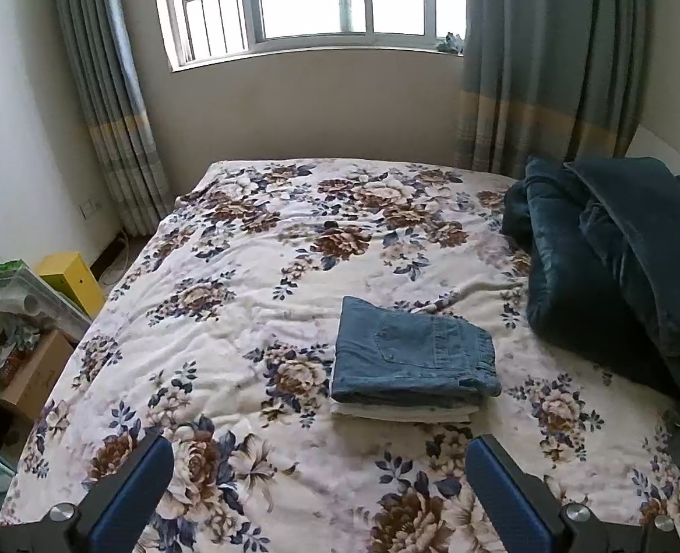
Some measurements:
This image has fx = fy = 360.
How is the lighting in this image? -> Daylight from a bright, overexposed window
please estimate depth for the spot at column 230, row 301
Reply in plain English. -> Maybe 33.6 in.
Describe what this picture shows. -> A gripper is held over a bed with a floral sheet, where folded clothes lie near the middle in a room with a curtained window.
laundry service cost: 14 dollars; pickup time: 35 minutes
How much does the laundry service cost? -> 14 dollars
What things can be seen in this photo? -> Bed, folded clothes, dark bedding, curtains, window, boxes, gripper jaws
